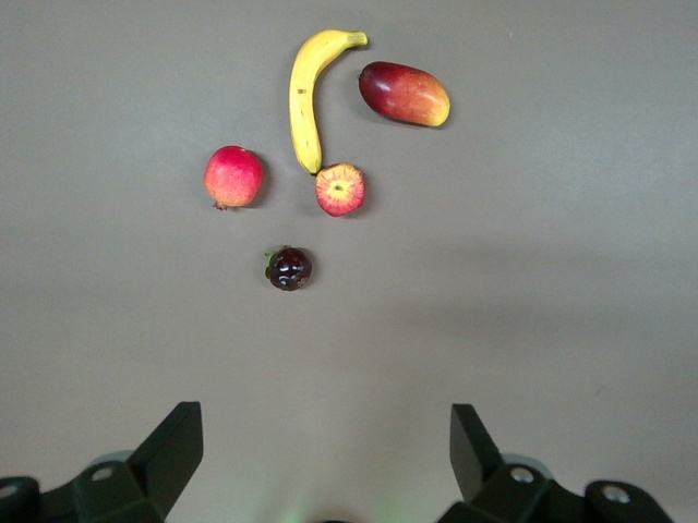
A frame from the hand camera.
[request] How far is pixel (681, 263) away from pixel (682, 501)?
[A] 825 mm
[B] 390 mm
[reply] [B] 390 mm
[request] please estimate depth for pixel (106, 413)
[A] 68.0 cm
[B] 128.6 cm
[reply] [A] 68.0 cm
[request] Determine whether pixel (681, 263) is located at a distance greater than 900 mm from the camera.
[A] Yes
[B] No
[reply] [B] No
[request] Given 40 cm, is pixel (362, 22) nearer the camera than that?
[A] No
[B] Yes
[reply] [A] No
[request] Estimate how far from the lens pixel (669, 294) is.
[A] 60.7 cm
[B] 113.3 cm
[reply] [A] 60.7 cm
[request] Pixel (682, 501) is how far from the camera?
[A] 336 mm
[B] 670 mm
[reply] [B] 670 mm
